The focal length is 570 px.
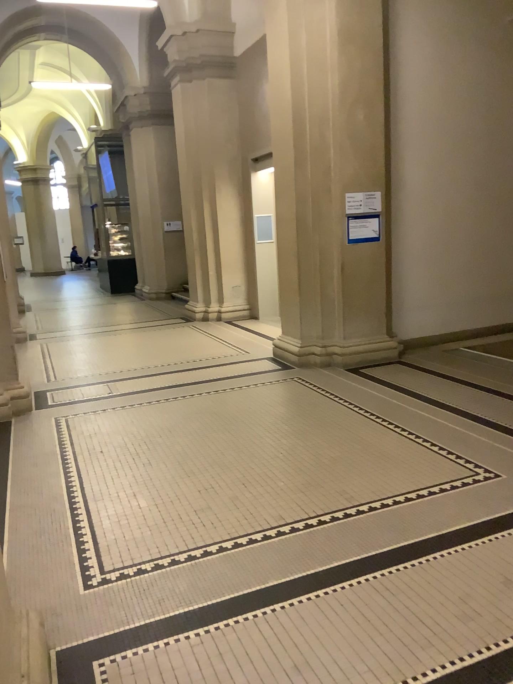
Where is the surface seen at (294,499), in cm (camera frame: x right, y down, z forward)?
(22, 93, 319)

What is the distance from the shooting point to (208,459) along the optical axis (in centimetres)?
381

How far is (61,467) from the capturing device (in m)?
3.76

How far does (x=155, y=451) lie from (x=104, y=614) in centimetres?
173

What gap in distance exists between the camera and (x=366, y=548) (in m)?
2.66

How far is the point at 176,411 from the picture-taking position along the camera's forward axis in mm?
4840

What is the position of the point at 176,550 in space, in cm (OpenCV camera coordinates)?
(-38, 103, 271)

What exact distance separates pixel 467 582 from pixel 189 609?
3.80 ft

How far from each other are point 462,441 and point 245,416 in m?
1.67

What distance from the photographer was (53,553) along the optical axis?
2.72 meters

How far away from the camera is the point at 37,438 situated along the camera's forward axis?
4.36 meters

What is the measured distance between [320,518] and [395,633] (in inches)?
34.7

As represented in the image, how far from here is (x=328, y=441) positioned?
4020 millimetres

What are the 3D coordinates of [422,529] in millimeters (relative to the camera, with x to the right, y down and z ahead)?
(821, 958, 2795)

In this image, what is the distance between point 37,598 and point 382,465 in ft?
6.87

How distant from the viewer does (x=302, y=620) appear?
2.20 m

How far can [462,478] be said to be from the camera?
3299 millimetres
